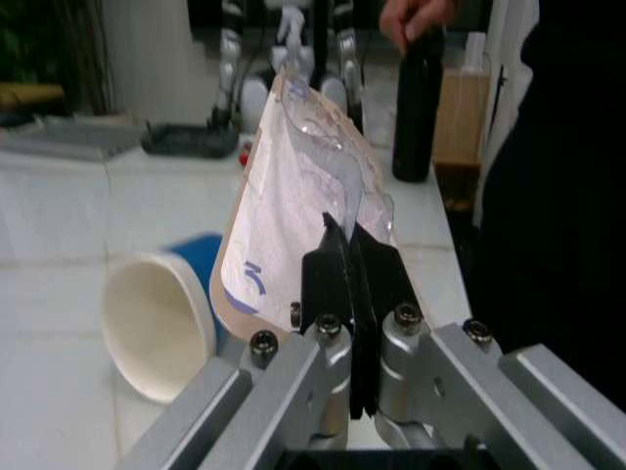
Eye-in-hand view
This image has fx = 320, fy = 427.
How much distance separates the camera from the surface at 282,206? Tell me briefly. Around 0.164 m.
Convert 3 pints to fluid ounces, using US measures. Three US pints equal 48 US fluid ounces.
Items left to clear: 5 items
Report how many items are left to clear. There are 5 items left to clear.
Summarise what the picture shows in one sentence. A gripper holds a crumpled piece of packaging with clear plastic above a white table, with a paper cup nearby and a person's hand on a dark cylindrical object in the background.
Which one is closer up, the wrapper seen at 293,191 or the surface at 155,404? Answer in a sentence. I'd say the wrapper seen at 293,191.
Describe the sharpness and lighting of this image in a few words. Slightly soft, dim indoor lighting
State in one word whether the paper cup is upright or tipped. Tipped
